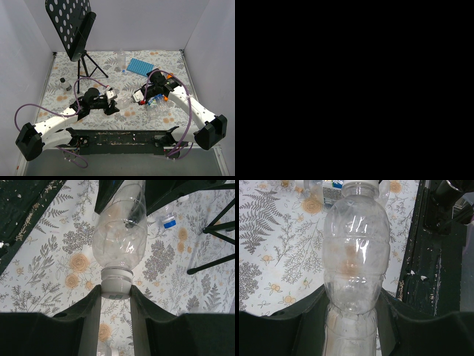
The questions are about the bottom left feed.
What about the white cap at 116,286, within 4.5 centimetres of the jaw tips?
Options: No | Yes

Yes

